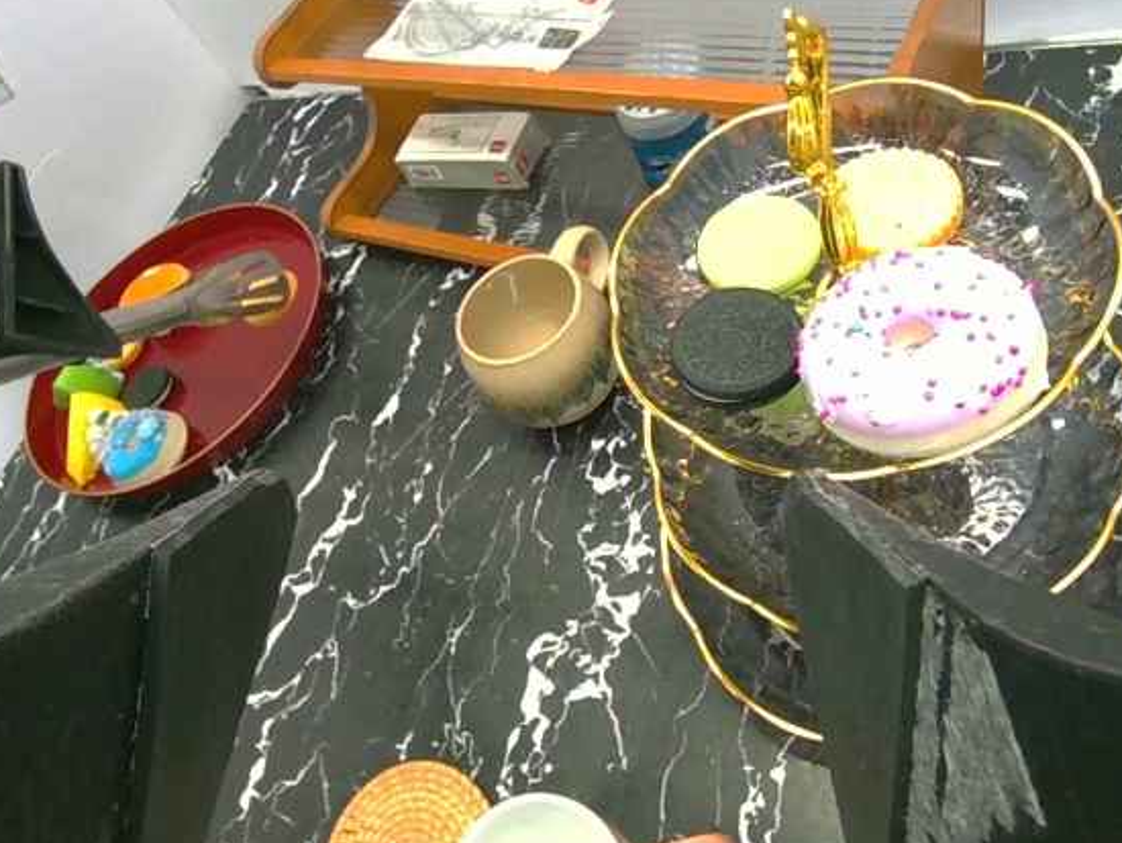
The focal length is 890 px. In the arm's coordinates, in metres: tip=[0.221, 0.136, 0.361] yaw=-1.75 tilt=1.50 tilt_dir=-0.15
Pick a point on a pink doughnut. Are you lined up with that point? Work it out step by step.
Pink doughnut: pixel (921, 348)
Spot straight below the gripper: (825, 826)
Error right in the image ≈ 0.077 m
Error up in the image ≈ 0.077 m
Image right, in the arm's axes = (cos(yaw), sin(yaw)) = (cos(-1.75), sin(-1.75)) = (-0.178, -0.984)
Image up, in the arm's axes = (-sin(yaw), cos(yaw)) = (0.984, -0.178)
Move = error right × image right + error up × image up = 0.077 × (-0.178, -0.984) + 0.077 × (0.984, -0.178) = (0.062, -0.089) m
New position = tip + move = (0.221, 0.136) + (0.062, -0.089) = (0.283, 0.047) m
Distance to move = √(0.062² + (-0.089)²) = 0.108 m
Lined up (within 0.02 m)? 0.108 ≥ 0.02, so no
